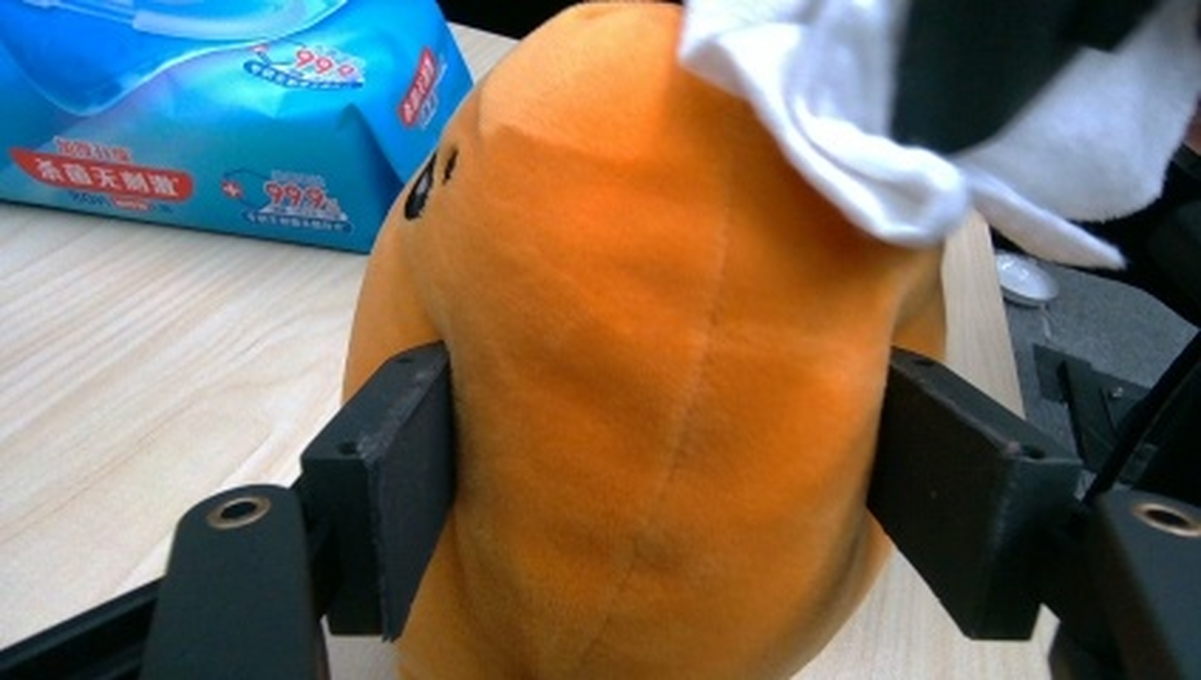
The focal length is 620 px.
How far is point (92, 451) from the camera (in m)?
0.169
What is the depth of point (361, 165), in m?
0.217
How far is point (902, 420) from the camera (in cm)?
8.3
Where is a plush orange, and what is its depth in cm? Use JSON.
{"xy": [669, 310], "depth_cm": 6.9}
